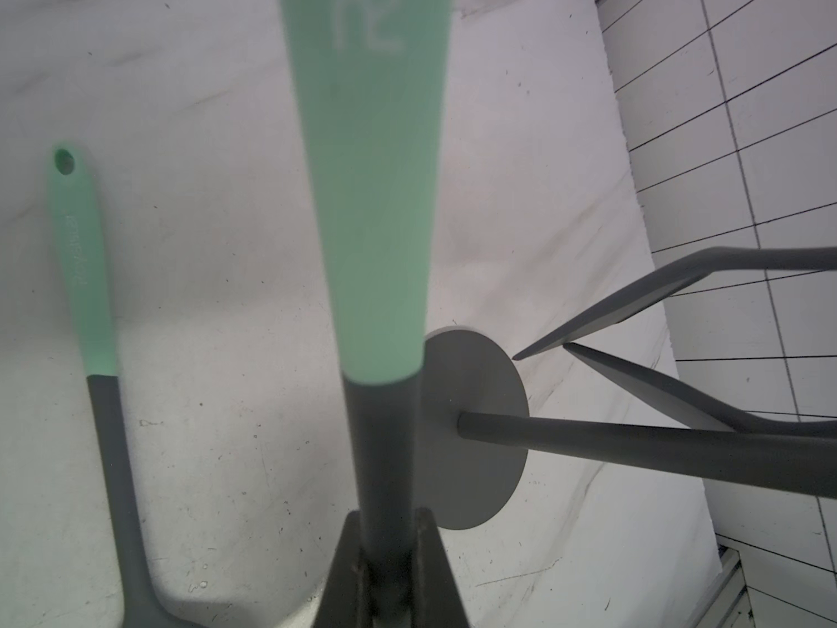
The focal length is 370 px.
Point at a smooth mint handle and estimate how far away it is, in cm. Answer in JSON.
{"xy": [73, 199], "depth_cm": 18.8}
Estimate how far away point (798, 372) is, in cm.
40.3
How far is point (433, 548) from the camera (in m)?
0.079
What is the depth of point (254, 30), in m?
0.249
